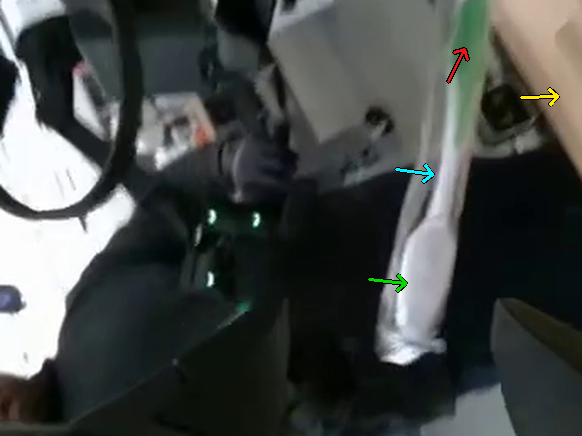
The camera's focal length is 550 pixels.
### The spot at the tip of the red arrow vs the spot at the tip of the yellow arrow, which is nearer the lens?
The spot at the tip of the red arrow.

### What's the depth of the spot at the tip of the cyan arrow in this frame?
Around 157 mm.

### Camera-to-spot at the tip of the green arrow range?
Around 153 mm.

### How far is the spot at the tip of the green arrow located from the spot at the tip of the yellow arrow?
Around 335 mm.

